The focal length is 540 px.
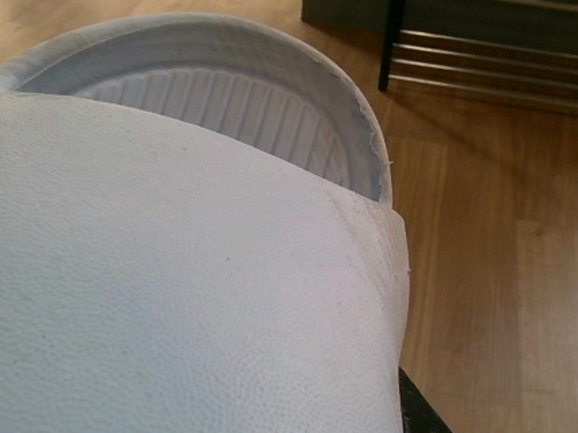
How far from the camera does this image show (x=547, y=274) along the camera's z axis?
2.100 feet

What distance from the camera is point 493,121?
33.92 inches

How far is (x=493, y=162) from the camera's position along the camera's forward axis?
31.24 inches

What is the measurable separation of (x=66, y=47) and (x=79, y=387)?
60mm

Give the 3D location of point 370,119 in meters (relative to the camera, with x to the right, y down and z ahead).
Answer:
(0.016, -0.019, 0.104)

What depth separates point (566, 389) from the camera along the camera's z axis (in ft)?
1.742

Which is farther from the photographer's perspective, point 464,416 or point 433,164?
point 433,164

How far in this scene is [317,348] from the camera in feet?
0.223

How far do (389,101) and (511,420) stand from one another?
0.555 metres

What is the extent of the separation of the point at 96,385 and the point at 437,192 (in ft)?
2.366

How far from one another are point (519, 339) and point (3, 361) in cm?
59.7

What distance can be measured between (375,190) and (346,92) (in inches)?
0.85

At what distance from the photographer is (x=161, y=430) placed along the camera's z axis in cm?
6.5

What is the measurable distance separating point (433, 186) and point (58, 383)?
73.1cm

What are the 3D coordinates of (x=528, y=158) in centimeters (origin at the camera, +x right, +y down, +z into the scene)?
(36.5, -8.9, 79.8)

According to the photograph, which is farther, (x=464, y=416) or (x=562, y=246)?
(x=562, y=246)

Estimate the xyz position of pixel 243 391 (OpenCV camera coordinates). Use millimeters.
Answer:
(-6, 22, 67)

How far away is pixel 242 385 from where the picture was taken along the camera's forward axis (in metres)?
0.067

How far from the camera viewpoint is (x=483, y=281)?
2.079 feet

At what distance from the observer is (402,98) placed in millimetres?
900

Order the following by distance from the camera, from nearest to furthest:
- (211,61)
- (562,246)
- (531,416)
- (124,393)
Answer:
(124,393) < (211,61) < (531,416) < (562,246)

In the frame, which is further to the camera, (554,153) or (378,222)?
(554,153)

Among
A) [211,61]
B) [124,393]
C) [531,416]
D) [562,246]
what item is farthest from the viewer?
[562,246]
